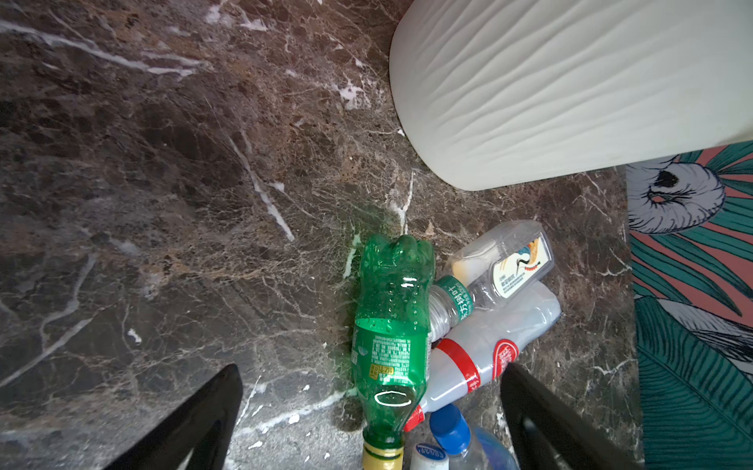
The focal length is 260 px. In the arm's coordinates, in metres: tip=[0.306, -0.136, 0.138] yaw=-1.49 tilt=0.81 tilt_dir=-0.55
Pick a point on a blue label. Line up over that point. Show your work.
Blue label: at (432, 452)
Where the gripper would land: (278, 323)
Error right in the image ≈ 0.120 m
Error up in the image ≈ -0.102 m
Image right, in the arm's axes = (cos(yaw), sin(yaw)) = (cos(-1.49), sin(-1.49)) = (0.081, -0.997)
Image up, in the arm's axes = (-sin(yaw), cos(yaw)) = (0.997, 0.081)
Move = error right · image right + error up · image up = 0.120 · (0.081, -0.997) + (-0.102) · (0.997, 0.081) = (-0.092, -0.128) m
New position = tip + move = (0.306, -0.136) + (-0.092, -0.128) = (0.214, -0.264) m
Distance to move = √((-0.092)² + (-0.128)²) = 0.158 m
Already lined up (within 0.02 m)? 0.158 ≥ 0.02, so no
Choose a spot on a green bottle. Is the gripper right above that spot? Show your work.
Green bottle: at (390, 331)
Where the gripper would land: (278, 323)
Error right in the image ≈ 0.063 m
Error up in the image ≈ -0.003 m
Image right, in the arm's axes = (cos(yaw), sin(yaw)) = (cos(-1.49), sin(-1.49)) = (0.081, -0.997)
Image up, in the arm's axes = (-sin(yaw), cos(yaw)) = (0.997, 0.081)
Move = error right · image right + error up · image up = 0.063 · (0.081, -0.997) + (-0.003) · (0.997, 0.081) = (0.002, -0.063) m
New position = tip + move = (0.306, -0.136) + (0.002, -0.063) = (0.308, -0.199) m
Distance to move = √(0.002² + (-0.063)²) = 0.063 m
Lined up (within 0.02 m)? 0.063 ≥ 0.02, so no
